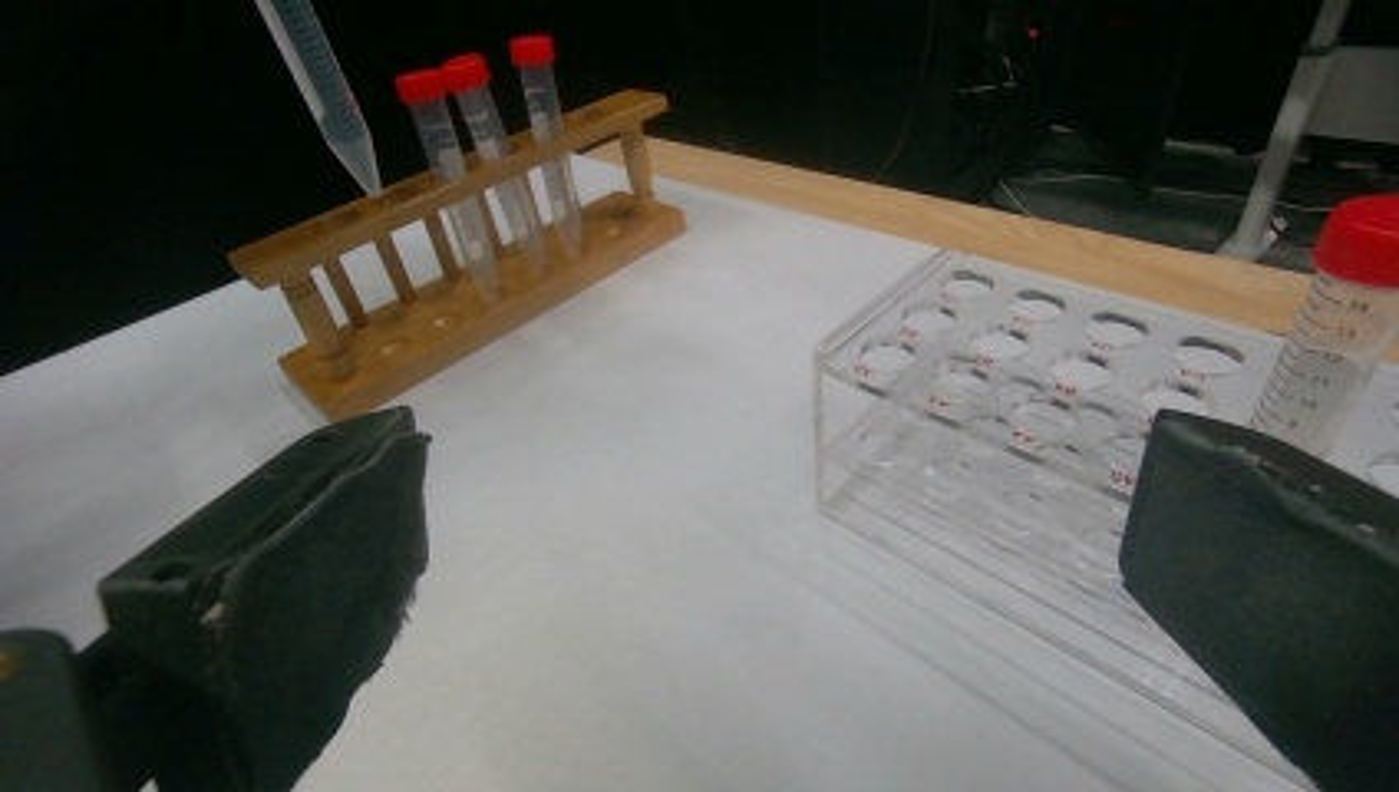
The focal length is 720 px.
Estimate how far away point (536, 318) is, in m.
0.401
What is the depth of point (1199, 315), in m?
0.357
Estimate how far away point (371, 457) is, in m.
0.077
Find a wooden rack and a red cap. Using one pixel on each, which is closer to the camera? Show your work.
Wooden rack: pixel (361, 358), depth ≈ 36.4 cm
Red cap: pixel (1357, 245), depth ≈ 13.6 cm
Compare the depths: 13.6 < 36.4
Answer: red cap
